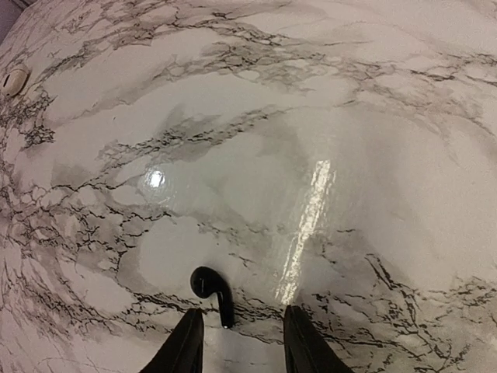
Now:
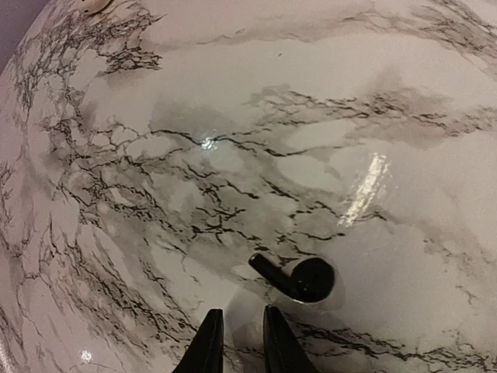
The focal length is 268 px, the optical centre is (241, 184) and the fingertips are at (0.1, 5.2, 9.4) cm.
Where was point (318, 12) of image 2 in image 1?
[139, 77]
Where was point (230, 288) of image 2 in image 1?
[98, 277]
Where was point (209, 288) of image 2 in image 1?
[89, 280]
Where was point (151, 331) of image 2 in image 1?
[67, 319]
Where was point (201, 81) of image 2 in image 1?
[75, 147]
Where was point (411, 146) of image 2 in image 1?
[186, 161]
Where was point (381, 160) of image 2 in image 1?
[166, 177]
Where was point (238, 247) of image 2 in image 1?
[98, 250]
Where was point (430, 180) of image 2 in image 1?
[199, 182]
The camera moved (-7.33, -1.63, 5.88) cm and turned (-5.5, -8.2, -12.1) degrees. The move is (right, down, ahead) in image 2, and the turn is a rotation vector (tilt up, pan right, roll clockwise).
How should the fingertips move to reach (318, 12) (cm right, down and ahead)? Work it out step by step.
In image 1: (139, 77)
Lens distortion: too large to triangulate
Depth: about 12.2 cm
Right of the camera: about 4.2 cm
Down from the camera: about -9.4 cm
Offset = (right, down, depth) - fingertips = (4.2, -9.4, 12.2) - (0.1, 5.2, 9.4) = (4.1, -14.6, 2.8) cm
Between the fingers? no
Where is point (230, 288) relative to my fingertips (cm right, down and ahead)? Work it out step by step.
In image 1: (98, 277)
Lens distortion: too large to triangulate
Depth: about 10.5 cm
Right of the camera: about -0.5 cm
Down from the camera: about 4.3 cm
Offset = (right, down, depth) - fingertips = (-0.5, 4.3, 10.5) - (0.1, 5.2, 9.4) = (-0.6, -0.9, 1.1) cm
Between the fingers? maybe
